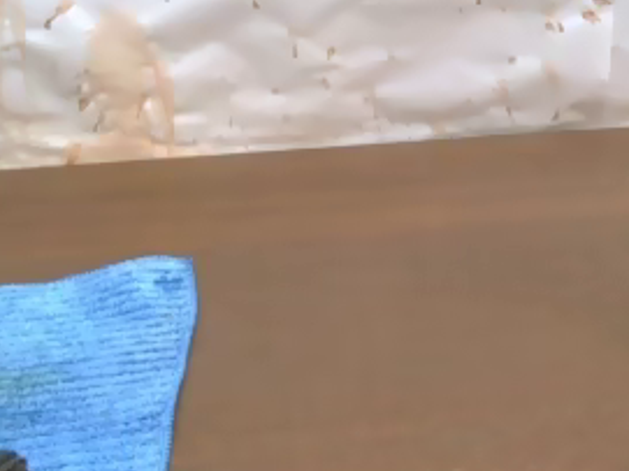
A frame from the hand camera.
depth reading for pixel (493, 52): 592mm
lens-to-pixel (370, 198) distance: 538mm
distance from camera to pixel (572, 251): 457mm
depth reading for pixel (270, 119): 613mm
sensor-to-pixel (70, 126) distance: 613mm
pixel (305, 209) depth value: 530mm
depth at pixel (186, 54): 588mm
